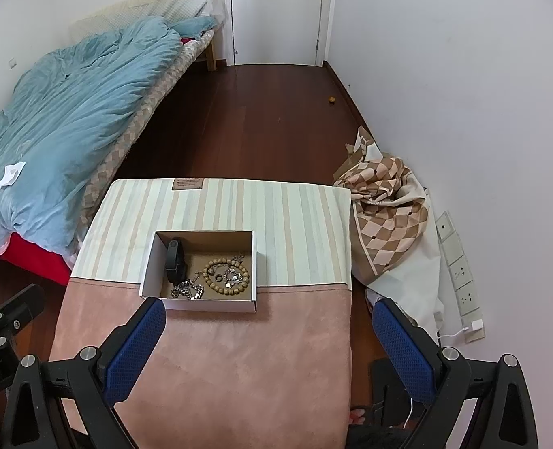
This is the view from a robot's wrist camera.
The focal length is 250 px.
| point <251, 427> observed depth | 28.5 centimetres |
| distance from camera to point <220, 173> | 118.5 centimetres |
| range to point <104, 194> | 62.2 centimetres |
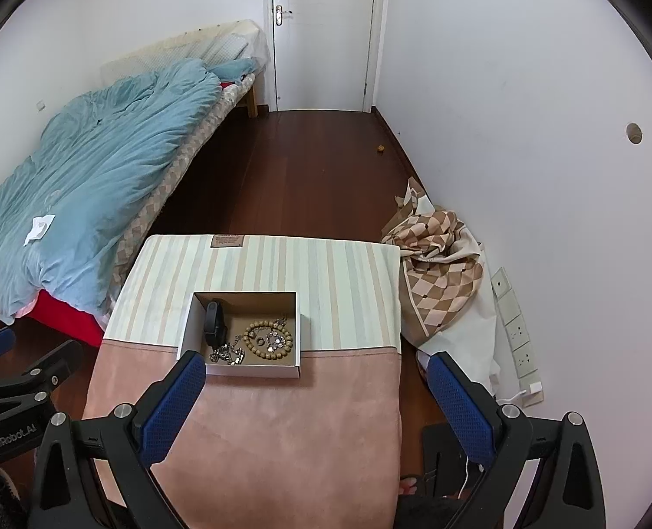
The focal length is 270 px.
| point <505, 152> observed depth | 66.3 centimetres |
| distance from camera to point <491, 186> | 76.9 centimetres |
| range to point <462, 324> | 75.8 centimetres |
